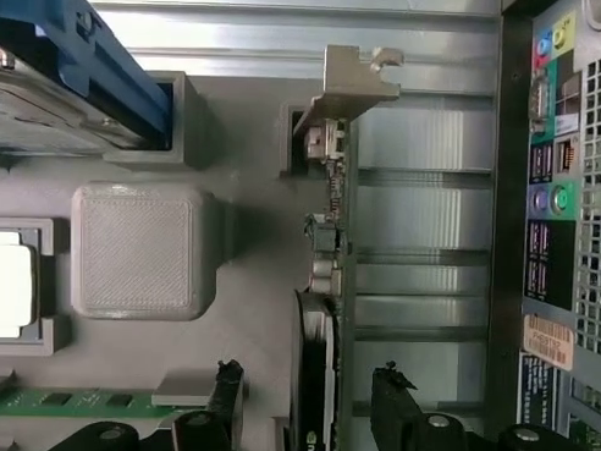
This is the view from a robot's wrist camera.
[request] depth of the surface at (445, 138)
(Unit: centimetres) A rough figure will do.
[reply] About 25 cm.
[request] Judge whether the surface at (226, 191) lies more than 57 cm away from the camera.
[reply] no
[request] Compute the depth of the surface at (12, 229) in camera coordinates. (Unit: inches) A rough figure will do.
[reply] I'd estimate 9 in.
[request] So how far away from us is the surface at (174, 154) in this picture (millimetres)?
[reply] The depth is 195 mm.
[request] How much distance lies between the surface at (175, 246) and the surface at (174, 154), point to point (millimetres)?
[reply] It comes to 107 mm.
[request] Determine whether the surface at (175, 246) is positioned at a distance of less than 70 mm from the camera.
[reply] no
